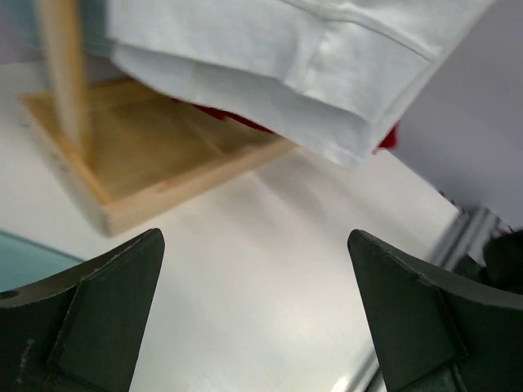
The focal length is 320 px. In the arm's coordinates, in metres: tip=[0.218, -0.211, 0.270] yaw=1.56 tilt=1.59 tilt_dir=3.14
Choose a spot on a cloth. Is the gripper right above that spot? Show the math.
Cloth: at (324, 73)
Where the gripper would land: (182, 371)
Error right in the image ~ 0.056 m
Error up in the image ~ 0.187 m
Image right, in the arm's axes = (cos(yaw), sin(yaw)) = (cos(1.56), sin(1.56)) = (0.011, 1.000)
Image up, in the arm's axes = (-sin(yaw), cos(yaw)) = (-1.000, 0.011)
Move = error right * image right + error up * image up = 0.056 * (0.011, 1.000) + 0.187 * (-1.000, 0.011) = (-0.186, 0.058) m
Target = tip + move = (0.218, -0.211) + (-0.186, 0.058) = (0.032, -0.153) m
Length of the move = sqrt((-0.186)**2 + 0.058**2) = 0.195 m
Lined up (within 0.02 m)? 0.195 >= 0.02, so no
